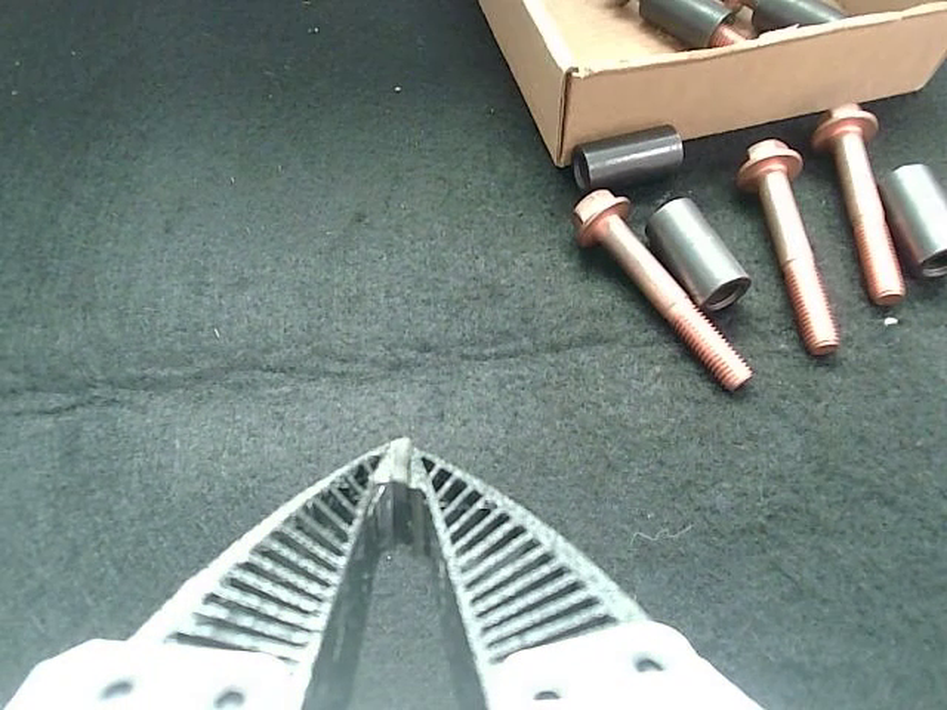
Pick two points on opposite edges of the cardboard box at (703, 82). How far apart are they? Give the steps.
Real size ≈ 15.3 cm
Opposite edges: (518, 82), (925, 82)
Size in the image = 925 - 518 = 407 px
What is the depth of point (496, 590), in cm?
9.1
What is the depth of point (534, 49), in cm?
22.5
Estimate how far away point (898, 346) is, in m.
0.199
